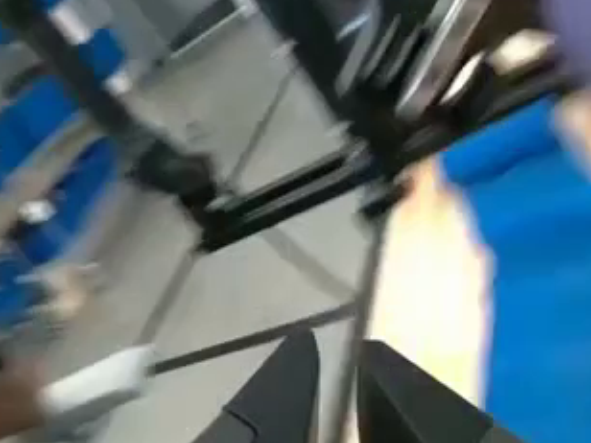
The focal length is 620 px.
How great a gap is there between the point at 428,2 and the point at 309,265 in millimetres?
2113

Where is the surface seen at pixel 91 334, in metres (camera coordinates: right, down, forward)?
(-1.049, 0.582, 3.131)

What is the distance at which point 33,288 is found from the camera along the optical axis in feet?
11.16

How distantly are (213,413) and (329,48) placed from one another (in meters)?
1.62

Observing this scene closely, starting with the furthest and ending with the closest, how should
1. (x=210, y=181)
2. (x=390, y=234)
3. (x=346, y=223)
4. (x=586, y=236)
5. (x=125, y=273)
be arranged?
(x=125, y=273), (x=346, y=223), (x=210, y=181), (x=390, y=234), (x=586, y=236)

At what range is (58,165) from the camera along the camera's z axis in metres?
3.70

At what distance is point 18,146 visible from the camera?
3.42 m

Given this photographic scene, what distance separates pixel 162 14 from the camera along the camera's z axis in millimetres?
4996

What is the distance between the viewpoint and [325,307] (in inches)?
80.66

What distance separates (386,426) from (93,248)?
401.9 cm

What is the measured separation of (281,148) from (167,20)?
7.326 ft

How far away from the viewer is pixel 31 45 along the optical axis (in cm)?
62.4

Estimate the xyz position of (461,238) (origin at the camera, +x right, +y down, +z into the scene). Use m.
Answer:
(0.131, 0.014, 0.494)

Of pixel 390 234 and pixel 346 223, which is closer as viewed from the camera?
pixel 390 234

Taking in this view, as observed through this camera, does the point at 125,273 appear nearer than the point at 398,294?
No

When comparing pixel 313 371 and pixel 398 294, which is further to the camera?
pixel 398 294

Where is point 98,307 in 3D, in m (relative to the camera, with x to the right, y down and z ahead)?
(-1.082, 0.477, 3.364)

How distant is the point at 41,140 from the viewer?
350.3 centimetres

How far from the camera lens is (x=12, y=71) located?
3643mm

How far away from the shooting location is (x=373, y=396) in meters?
0.09

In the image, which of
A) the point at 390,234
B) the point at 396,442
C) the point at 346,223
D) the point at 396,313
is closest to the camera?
the point at 396,442

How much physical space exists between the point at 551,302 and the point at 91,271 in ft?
11.39

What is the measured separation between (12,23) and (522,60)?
50.1cm
